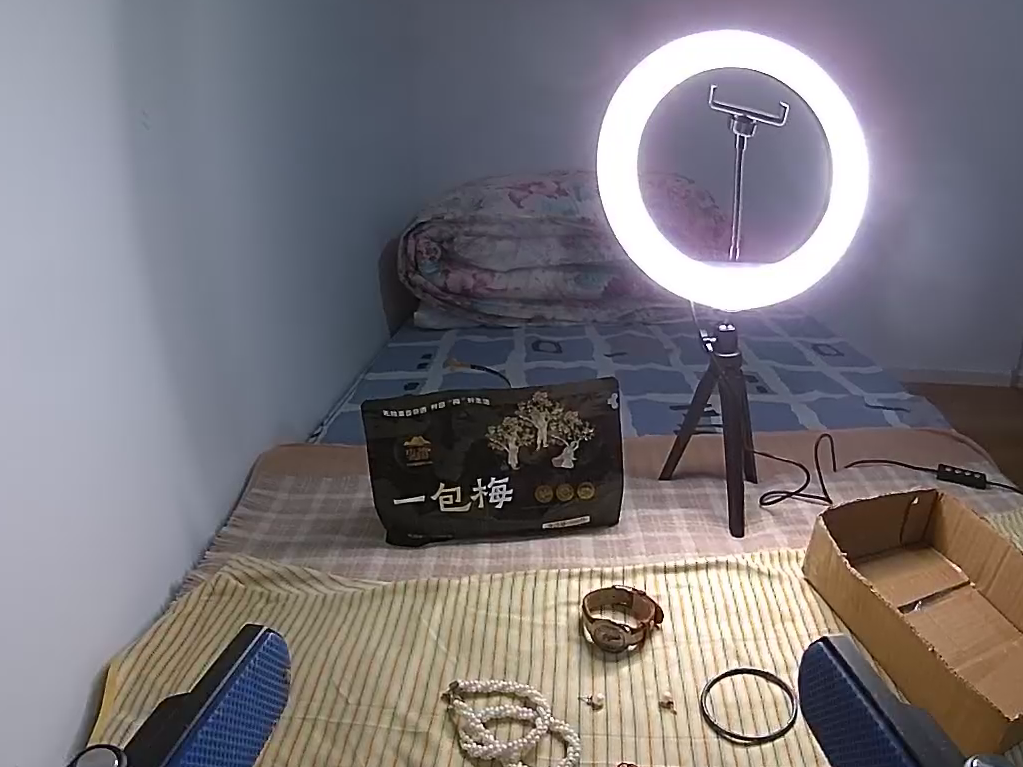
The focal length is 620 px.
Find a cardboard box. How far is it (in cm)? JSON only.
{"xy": [976, 633], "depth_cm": 41.4}
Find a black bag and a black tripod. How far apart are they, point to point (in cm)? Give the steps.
Black bag: pixel (498, 462), depth ≈ 57.2 cm
Black tripod: pixel (726, 376), depth ≈ 57.9 cm
Difference in the image plane ≈ 23.5 cm
Depth difference = 57.9 - 57.2 = 0.7 cm
Total distance = sqrt(difference in the image plane^2 + depth difference^2) = sqrt(23.5^2 + 0.7^2) = 23.5 cm
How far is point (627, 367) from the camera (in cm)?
107.3
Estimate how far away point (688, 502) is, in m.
0.65
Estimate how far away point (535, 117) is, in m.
1.56
